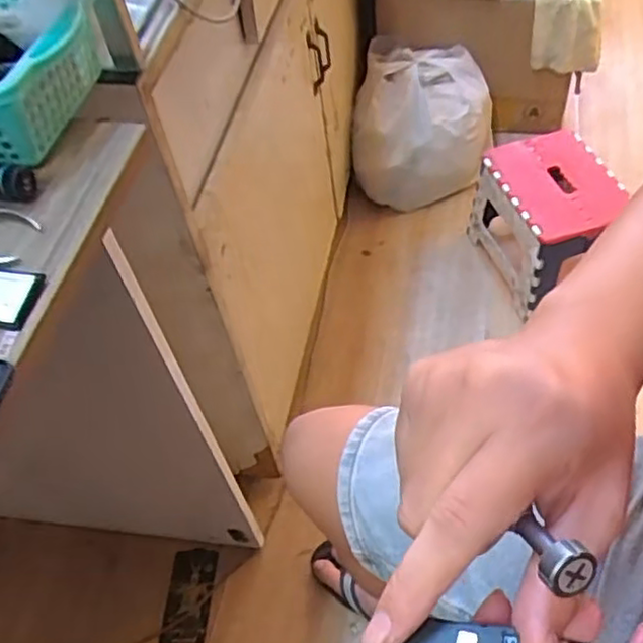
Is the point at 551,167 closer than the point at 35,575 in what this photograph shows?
No

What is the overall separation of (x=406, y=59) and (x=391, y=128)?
0.17 meters

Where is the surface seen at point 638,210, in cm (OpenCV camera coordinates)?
(17.3, -6.0, 37.3)

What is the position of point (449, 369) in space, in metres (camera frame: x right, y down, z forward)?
(0.048, 0.018, 0.254)

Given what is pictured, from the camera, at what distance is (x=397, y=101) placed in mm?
1510

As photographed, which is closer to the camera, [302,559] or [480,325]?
[302,559]

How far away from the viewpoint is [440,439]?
0.24 m

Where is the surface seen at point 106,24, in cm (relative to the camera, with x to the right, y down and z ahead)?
(-17.1, -23.9, 64.4)

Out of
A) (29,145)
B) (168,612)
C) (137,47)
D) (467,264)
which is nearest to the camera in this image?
(29,145)

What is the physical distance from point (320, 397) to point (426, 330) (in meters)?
0.25

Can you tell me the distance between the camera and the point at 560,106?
1687 mm

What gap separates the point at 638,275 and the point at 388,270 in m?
1.20

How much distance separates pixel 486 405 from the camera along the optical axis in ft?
0.76

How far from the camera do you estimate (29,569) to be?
1127 millimetres

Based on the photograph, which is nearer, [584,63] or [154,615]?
[154,615]

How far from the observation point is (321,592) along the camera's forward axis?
104.4 cm

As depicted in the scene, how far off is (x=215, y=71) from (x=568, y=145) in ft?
2.29

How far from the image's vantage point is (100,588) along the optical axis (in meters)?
1.11

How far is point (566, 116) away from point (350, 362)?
85.5cm

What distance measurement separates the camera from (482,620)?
0.785 ft

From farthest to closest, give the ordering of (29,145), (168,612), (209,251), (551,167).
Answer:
(551,167) > (168,612) > (209,251) > (29,145)

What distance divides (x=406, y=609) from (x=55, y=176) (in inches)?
17.77

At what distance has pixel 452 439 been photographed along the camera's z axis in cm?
23.7
